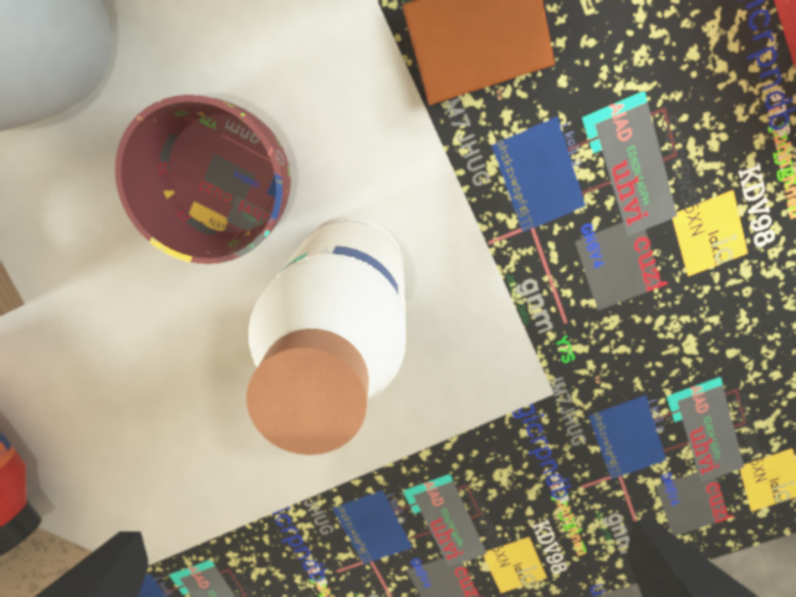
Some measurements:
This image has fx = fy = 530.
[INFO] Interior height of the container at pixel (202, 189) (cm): 4
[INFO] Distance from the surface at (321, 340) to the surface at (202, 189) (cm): 15
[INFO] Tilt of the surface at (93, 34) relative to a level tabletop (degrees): 79
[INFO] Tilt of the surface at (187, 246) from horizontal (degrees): 88
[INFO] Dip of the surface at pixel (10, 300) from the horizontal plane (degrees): 90
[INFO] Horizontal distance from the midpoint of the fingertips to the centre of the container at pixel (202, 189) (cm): 10
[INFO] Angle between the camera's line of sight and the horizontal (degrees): 72
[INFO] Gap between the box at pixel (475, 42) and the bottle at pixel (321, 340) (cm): 6
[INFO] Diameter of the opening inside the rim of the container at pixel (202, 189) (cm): 6
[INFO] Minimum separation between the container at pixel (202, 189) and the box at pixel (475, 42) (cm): 7
